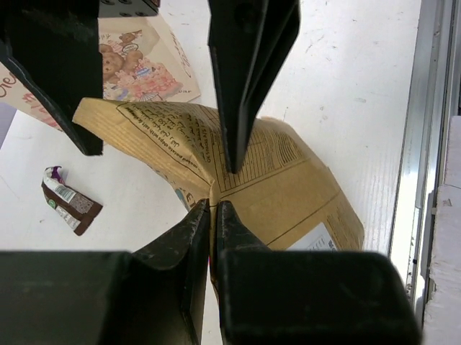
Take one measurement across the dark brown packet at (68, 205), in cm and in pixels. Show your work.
Actual span ≈ 10.3 cm
Edge pixels: (41, 185), (91, 222)
Span in pixels = √((91 − 41)² + (222 − 185)²) = 62 px
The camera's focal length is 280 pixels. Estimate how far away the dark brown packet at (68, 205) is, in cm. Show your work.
Depth = focal length × actual span ÷ span in pixels = 280 × 10.3 ÷ 62 = 46.5 cm
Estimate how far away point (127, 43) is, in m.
0.322
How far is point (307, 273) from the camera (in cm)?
3.2
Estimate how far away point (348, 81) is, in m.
0.397
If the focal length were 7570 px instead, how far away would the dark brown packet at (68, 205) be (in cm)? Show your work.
Depth = focal length × actual span ÷ span in pixels = 7570 × 10.3 ÷ 62 = 1257.6 cm
